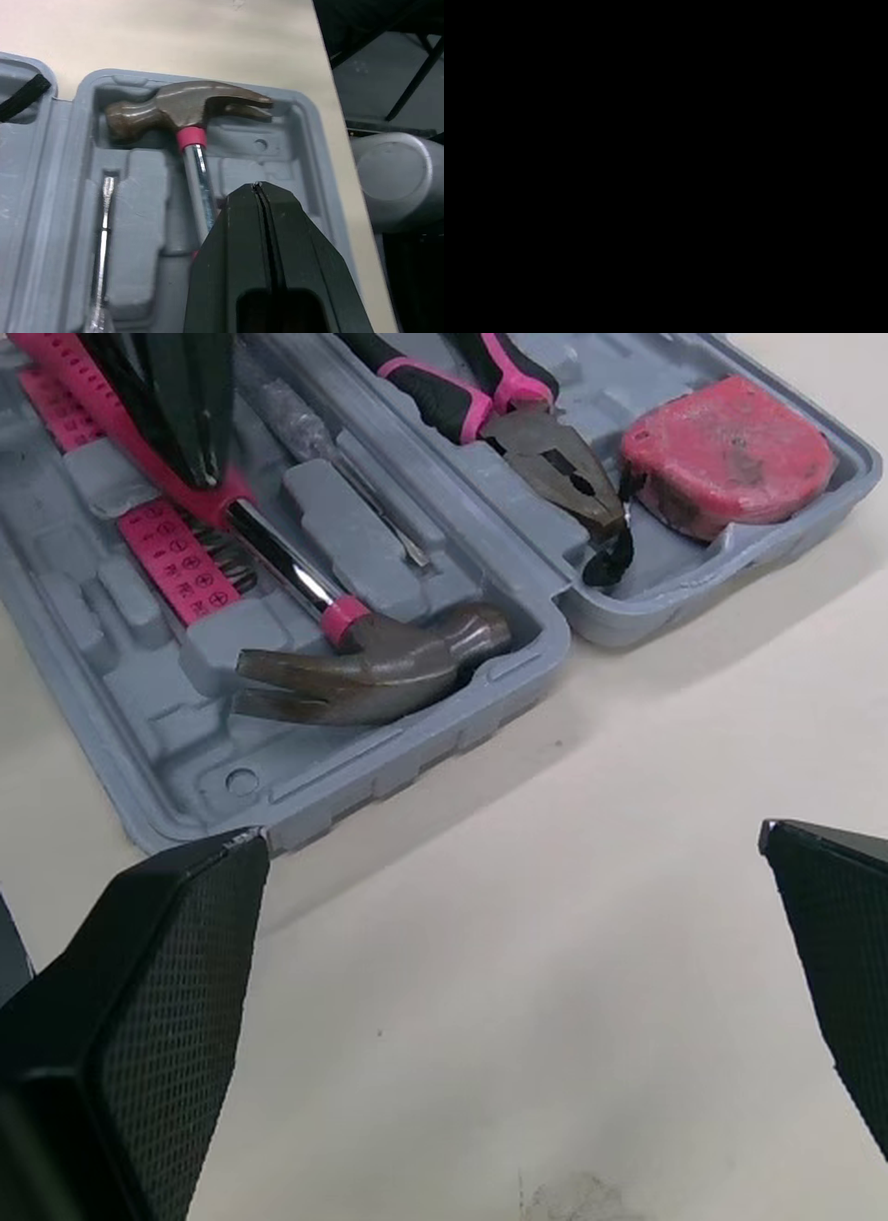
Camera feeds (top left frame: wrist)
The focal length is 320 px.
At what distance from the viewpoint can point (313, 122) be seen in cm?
16.6

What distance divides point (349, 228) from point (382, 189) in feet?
0.47

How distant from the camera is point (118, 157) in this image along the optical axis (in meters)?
0.14

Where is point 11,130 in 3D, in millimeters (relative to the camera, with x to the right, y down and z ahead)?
(-86, -15, 130)

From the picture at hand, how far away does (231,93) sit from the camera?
0.16 meters

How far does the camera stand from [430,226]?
0.900 feet

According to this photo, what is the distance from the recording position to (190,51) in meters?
0.18

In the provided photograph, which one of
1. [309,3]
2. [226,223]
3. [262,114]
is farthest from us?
[309,3]

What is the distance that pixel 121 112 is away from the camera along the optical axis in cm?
14.3

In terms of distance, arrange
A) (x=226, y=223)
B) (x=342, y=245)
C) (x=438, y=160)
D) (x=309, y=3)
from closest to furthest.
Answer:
(x=226, y=223), (x=342, y=245), (x=309, y=3), (x=438, y=160)

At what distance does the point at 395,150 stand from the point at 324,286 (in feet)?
0.86

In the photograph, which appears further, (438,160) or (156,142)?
(438,160)

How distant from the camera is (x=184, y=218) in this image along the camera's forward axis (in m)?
0.13

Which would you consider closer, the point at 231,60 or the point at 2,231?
the point at 2,231

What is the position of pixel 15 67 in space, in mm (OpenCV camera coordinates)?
(-93, -45, 144)

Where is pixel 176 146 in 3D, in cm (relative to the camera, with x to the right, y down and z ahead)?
(-2.1, -0.9, 14.8)

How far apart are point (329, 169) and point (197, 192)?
0.221 ft

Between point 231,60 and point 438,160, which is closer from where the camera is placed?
point 231,60

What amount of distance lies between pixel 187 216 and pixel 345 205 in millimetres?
83

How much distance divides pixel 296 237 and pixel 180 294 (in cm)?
6.9

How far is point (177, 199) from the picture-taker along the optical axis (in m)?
0.14

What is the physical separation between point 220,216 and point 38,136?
95 millimetres

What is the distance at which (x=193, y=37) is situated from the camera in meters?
0.19
